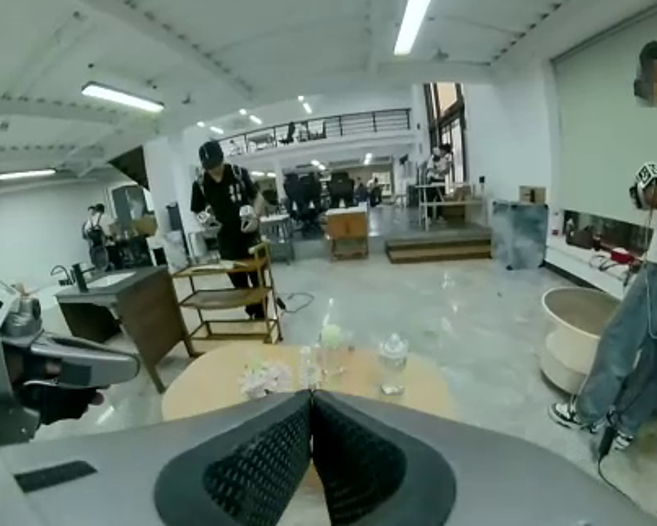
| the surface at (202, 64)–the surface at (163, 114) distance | 1.47 meters. |
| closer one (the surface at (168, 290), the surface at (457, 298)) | The surface at (168, 290). |
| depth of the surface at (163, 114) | 2.85 meters. |
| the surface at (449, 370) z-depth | 1.25 meters. |
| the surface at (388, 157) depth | 4.39 meters. |
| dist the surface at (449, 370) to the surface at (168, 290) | 1.78 meters. |
